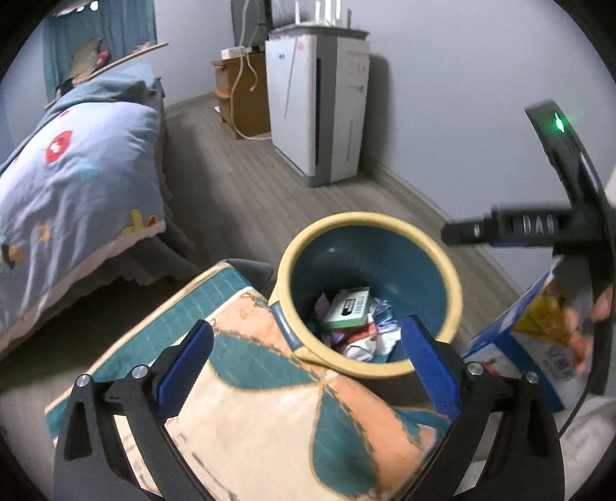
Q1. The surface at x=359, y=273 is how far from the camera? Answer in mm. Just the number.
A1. 467

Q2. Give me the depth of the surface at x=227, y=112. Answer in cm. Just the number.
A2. 115.2

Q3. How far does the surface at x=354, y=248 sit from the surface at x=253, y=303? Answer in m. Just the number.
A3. 0.204

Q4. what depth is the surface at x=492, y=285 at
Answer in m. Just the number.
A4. 0.565

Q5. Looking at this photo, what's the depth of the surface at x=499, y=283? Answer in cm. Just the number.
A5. 53.9

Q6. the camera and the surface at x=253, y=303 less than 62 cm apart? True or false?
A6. True

